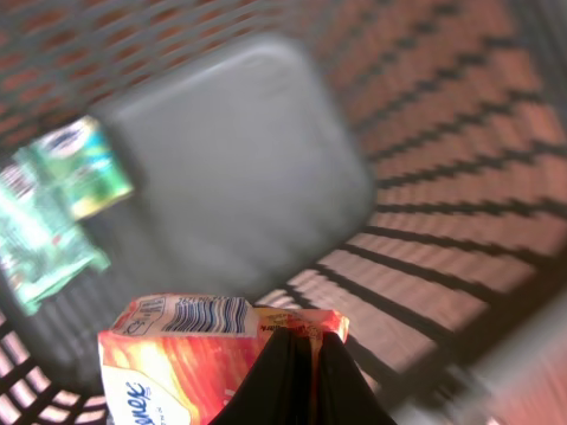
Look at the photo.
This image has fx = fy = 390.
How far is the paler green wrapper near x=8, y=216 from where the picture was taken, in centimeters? Around 31.4 centimeters.
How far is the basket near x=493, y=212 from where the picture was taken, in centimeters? Around 26.7 centimeters.
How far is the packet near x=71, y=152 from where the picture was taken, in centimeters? Around 32.0 centimeters.
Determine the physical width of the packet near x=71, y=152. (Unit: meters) Roughly 0.050 meters.
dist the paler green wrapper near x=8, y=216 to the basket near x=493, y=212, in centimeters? Straight line: 37.8 centimeters.
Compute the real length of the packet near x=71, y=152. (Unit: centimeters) It's 7.5 centimeters long.
